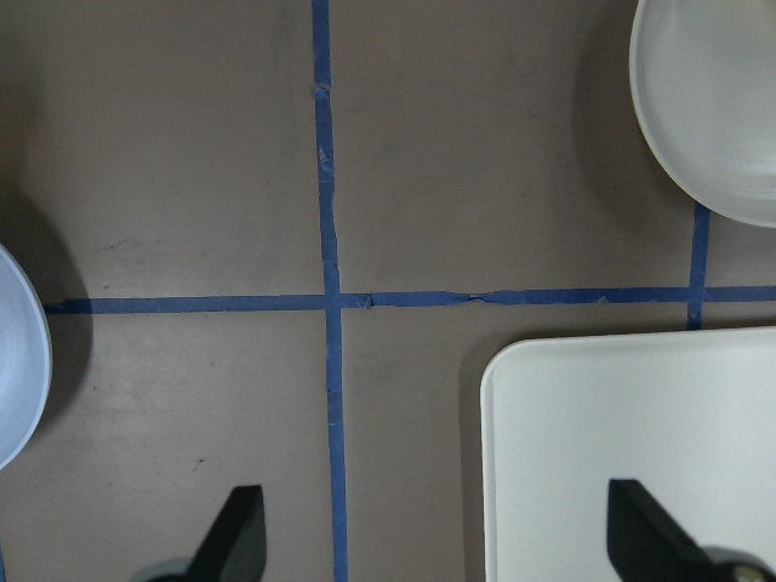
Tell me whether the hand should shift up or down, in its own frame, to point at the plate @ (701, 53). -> up
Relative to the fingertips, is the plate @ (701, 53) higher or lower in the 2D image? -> higher
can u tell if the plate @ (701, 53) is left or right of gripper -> right
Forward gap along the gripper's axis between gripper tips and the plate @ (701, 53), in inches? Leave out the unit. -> 7.6
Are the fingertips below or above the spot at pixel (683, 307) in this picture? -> below
